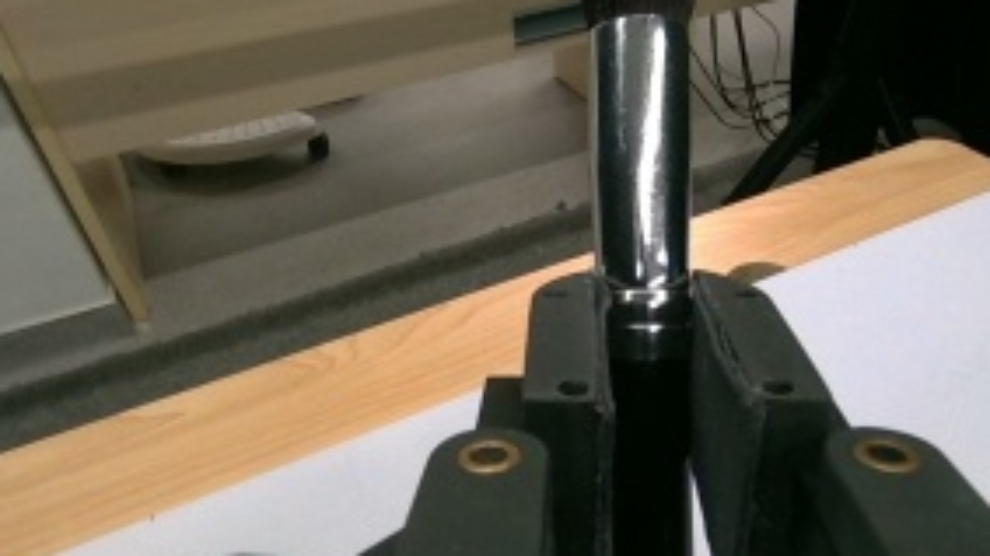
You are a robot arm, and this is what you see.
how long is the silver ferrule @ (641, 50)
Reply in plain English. Along its longest axis, the silver ferrule @ (641, 50) measures 40 millimeters.
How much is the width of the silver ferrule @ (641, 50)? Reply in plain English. A gripper closing on the silver ferrule @ (641, 50) needs an opening of about 11 millimeters.
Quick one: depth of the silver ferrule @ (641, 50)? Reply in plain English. In camera coordinates, the silver ferrule @ (641, 50) has a depth of 87 millimeters.
